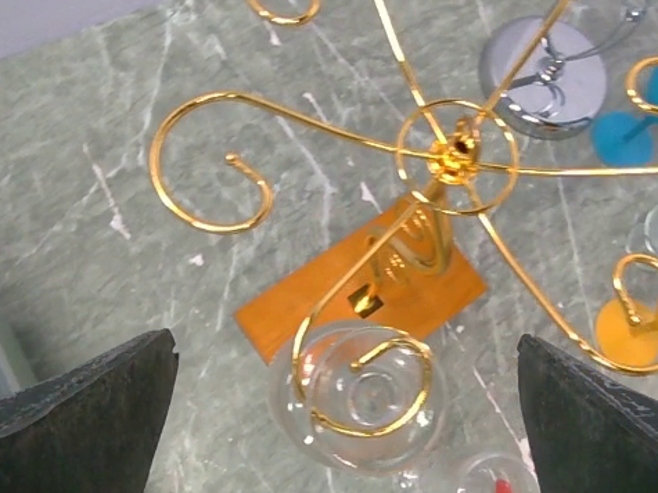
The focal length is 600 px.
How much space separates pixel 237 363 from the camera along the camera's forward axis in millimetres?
545

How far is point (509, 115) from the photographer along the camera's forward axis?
0.646 meters

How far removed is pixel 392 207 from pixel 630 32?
1.286 feet

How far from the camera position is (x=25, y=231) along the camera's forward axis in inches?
22.08

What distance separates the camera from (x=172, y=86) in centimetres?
61.9

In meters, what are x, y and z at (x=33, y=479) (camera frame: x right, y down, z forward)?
(-0.043, 0.034, 0.089)

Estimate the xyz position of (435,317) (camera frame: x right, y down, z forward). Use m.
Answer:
(0.102, 0.068, 0.558)

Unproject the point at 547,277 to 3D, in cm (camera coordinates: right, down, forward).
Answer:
(22.6, 3.2, 60.1)

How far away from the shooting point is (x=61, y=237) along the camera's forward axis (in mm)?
562

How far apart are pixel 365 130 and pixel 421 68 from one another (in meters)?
0.103

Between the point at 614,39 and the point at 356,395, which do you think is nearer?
the point at 356,395

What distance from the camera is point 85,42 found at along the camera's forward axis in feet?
2.047

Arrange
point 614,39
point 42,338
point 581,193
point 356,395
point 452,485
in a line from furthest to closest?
point 614,39 > point 581,193 > point 42,338 > point 452,485 > point 356,395

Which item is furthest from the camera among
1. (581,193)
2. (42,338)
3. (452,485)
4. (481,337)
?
(581,193)

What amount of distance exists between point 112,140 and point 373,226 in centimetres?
26.5

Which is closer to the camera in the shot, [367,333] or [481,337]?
[367,333]

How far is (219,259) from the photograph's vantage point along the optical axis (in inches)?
22.49

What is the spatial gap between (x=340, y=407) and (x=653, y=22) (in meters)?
0.709

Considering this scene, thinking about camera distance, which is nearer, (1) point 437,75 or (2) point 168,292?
(2) point 168,292

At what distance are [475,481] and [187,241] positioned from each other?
0.341 m

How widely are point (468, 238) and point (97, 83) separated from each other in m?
0.400

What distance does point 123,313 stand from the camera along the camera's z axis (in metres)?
0.548

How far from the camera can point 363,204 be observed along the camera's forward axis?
0.603 m
